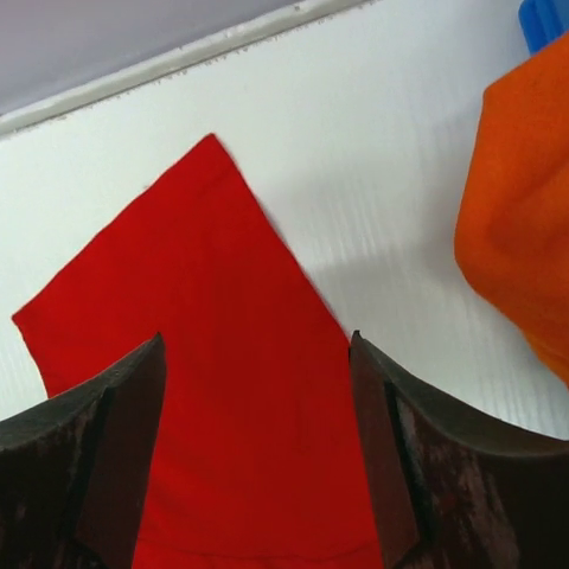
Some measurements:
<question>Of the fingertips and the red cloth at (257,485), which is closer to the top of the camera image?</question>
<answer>the fingertips</answer>
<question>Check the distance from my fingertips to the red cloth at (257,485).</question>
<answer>12.8 cm</answer>
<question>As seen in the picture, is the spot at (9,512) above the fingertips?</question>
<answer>no</answer>
